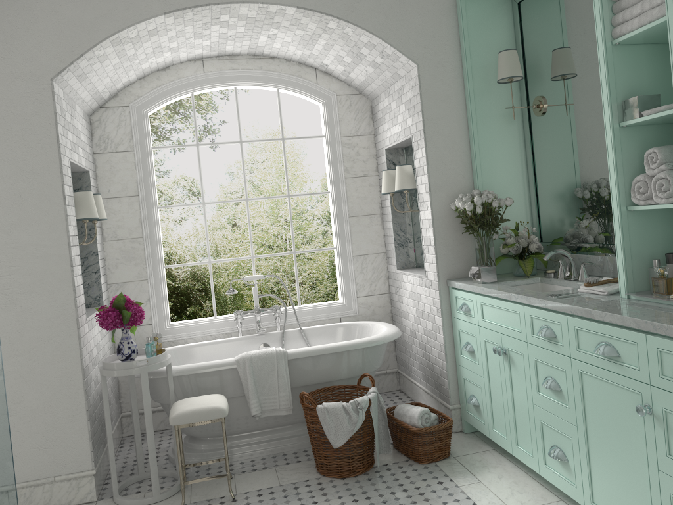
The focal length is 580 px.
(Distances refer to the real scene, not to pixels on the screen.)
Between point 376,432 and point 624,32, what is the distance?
2719mm

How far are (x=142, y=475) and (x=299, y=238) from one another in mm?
6633

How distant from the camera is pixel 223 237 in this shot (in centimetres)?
1017

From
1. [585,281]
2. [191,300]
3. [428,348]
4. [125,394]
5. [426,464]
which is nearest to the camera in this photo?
[585,281]

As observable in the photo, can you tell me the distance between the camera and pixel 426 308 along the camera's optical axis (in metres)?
4.61

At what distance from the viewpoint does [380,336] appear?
4407 millimetres

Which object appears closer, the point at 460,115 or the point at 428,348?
the point at 460,115

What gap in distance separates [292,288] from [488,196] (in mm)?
6792

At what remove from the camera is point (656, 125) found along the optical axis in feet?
9.60

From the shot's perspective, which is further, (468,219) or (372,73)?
(372,73)

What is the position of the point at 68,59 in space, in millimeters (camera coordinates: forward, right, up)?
(3769, -1733, 1090)

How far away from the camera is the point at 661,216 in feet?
9.62

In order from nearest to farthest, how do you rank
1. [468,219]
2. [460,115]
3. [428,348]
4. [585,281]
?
[585,281]
[468,219]
[460,115]
[428,348]

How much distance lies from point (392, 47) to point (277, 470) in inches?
122

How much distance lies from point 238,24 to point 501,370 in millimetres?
3113

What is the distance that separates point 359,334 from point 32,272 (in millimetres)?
2584

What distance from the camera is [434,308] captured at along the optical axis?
4.44 meters

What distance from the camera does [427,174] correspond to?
4309mm

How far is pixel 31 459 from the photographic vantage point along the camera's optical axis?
12.2 ft

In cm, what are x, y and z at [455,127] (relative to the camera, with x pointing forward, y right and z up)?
(436, 89, 75)

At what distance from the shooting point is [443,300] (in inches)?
170

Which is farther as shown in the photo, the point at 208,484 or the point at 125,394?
the point at 125,394

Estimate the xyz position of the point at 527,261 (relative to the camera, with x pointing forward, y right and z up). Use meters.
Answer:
(4.01, 1.31, -0.23)
